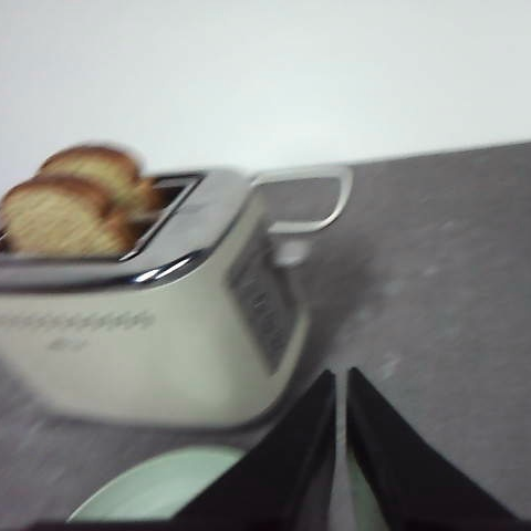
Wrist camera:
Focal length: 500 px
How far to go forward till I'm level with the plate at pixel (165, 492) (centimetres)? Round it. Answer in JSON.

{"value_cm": 19}

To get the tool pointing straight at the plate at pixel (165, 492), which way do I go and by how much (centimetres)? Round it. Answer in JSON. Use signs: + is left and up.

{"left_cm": 13, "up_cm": -23}

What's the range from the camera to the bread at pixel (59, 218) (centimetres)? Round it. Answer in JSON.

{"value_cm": 35}

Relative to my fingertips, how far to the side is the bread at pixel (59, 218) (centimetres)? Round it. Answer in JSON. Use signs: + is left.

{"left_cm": 19}

